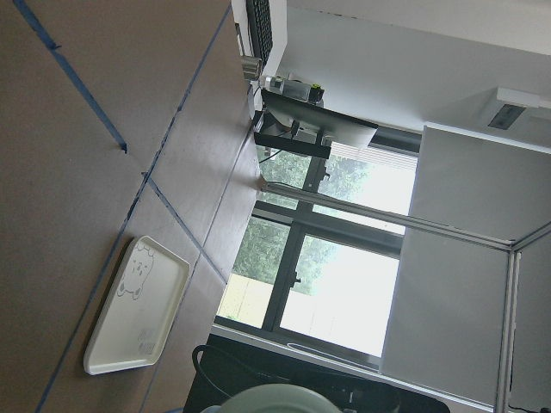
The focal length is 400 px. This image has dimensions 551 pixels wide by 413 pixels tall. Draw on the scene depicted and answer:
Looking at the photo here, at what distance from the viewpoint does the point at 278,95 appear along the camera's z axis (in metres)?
1.06

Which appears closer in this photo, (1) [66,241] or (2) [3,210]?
(2) [3,210]

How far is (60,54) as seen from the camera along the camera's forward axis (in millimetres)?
397

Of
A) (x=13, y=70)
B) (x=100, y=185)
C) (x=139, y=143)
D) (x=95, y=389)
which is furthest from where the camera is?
(x=95, y=389)

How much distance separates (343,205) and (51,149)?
113.0 cm

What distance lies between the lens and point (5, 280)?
0.40 meters

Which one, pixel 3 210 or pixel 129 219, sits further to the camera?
pixel 129 219

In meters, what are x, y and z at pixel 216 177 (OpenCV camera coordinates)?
(-0.144, -0.076, 0.969)

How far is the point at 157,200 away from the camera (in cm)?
68.7

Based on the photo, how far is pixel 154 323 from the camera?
81.4 cm

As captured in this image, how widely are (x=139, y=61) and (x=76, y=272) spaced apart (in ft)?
0.95

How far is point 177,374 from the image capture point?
3.486 feet

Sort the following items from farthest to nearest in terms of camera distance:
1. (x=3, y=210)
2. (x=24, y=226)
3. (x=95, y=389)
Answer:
(x=95, y=389) → (x=24, y=226) → (x=3, y=210)

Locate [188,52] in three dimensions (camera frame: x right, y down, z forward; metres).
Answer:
(-0.145, -0.261, 0.669)

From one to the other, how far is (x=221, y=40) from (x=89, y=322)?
22.24 inches

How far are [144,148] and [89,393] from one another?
391 millimetres

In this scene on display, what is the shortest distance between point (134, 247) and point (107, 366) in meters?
0.20

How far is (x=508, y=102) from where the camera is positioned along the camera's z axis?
2.44 m

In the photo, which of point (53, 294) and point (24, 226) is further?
point (53, 294)

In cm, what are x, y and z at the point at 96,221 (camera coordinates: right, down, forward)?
(-23.6, 1.7, 52.9)

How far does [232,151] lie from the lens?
3.414 feet

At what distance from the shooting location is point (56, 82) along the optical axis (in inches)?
15.80

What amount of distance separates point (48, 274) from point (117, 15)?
1.023ft
